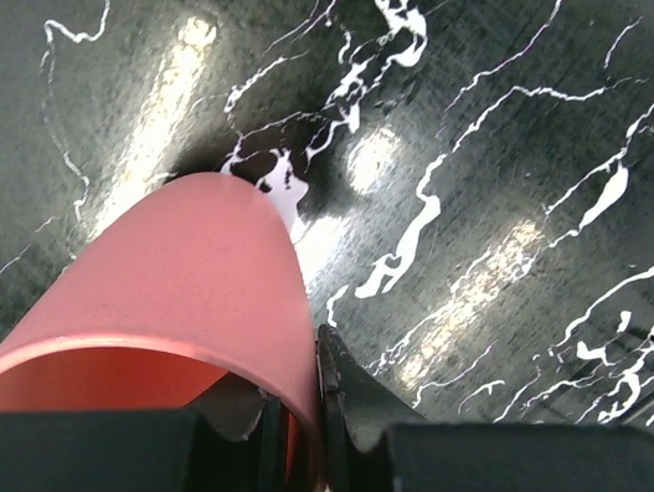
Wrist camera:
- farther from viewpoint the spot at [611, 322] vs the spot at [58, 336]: the spot at [611, 322]
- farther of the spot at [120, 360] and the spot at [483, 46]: the spot at [483, 46]
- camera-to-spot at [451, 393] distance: 0.233 metres
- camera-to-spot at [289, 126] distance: 0.175 metres
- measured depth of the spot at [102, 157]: 0.177 metres
